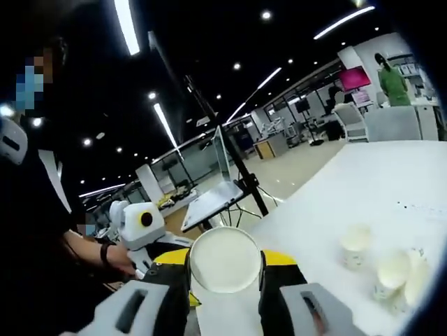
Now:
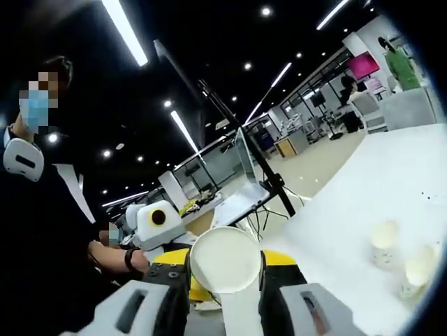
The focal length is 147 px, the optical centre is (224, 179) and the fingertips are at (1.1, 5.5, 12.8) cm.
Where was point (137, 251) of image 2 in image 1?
[114, 247]
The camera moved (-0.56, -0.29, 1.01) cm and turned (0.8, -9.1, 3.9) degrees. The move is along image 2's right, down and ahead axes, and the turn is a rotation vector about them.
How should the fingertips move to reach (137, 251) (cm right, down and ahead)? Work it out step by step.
Match in image 1: (114, 247)
Lens distortion: too large to triangulate
Estimated depth ~ 24.2 cm
Right of the camera ~ -18.1 cm
Down from the camera ~ 15.1 cm
Offset = (right, down, depth) - fingertips = (-18.1, 15.1, 24.2) - (1.1, 5.5, 12.8) = (-19.2, 9.6, 11.4) cm
Between the fingers? no
